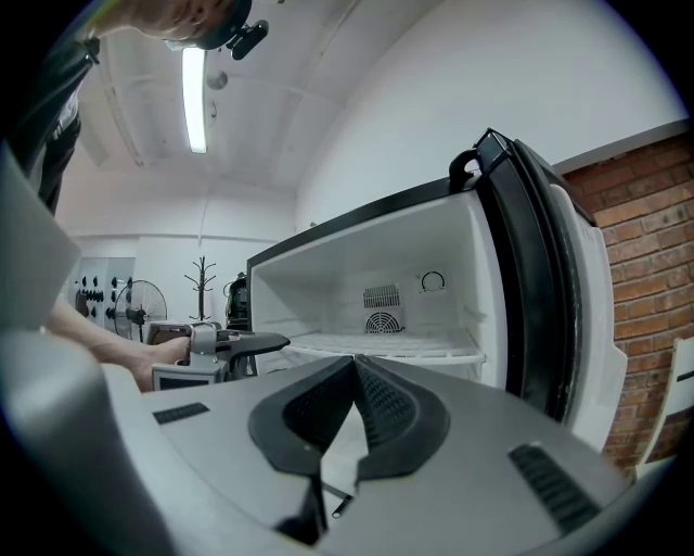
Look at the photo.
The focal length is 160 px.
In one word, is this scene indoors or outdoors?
Indoors
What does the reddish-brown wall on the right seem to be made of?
It seems to be made of bricks.
Give the depth of the point near [401, 349] relative to the camera. Answer in cm. Answer in a sentence.
The point near [401, 349] is at a depth of 20.9 cm.
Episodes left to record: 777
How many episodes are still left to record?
777 episodes
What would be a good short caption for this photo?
Gripper facing an open, empty fridge
Are the camera and the point at [359, 249] more than 56 cm apart? Answer yes or no.
No.
farther from camera: the point at [213, 172] than the point at [240, 349]? Answer yes or no.
Yes.
In terms of distance from the camera, does the point at [356, 130] exceed the point at [477, 247]? Answer yes or no.
Yes.
